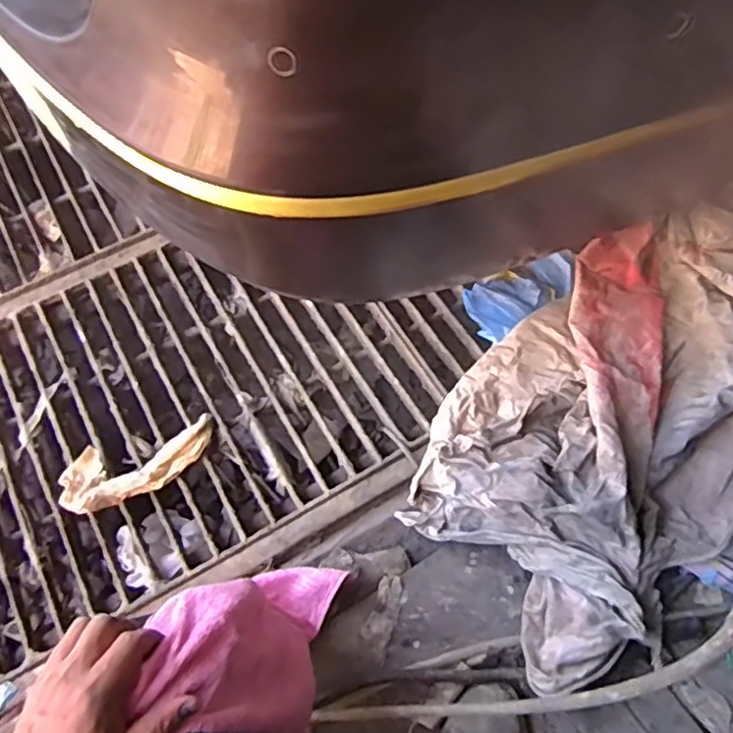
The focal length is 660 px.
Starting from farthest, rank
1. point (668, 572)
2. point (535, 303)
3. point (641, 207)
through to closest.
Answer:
point (535, 303) → point (668, 572) → point (641, 207)

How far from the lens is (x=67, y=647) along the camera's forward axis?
54.8cm

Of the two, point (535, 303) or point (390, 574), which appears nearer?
point (390, 574)

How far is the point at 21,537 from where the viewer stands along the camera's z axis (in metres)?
0.912

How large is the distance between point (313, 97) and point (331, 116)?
1.8 cm

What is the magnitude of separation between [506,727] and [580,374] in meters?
0.445

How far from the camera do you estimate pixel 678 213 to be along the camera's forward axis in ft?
2.677

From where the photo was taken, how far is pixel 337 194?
0.504 meters

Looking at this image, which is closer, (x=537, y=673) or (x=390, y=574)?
(x=537, y=673)

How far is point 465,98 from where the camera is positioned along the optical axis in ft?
1.624

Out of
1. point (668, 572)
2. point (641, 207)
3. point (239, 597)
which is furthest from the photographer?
point (668, 572)

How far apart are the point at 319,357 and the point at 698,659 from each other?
0.678 meters

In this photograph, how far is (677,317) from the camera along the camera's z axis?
2.879 ft

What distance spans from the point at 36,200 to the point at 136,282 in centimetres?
29.3

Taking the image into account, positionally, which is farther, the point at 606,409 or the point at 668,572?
the point at 668,572

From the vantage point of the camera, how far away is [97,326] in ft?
3.489

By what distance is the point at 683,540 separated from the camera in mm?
822

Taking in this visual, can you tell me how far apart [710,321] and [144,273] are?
857 mm

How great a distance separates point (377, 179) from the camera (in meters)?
0.501

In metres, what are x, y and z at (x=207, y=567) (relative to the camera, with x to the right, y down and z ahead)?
(-0.210, 0.266, 0.868)

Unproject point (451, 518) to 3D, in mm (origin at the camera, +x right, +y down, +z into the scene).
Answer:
(114, 204, 881)

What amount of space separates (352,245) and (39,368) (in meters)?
0.597

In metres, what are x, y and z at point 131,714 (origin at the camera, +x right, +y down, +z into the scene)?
(-0.189, 0.279, 0.526)
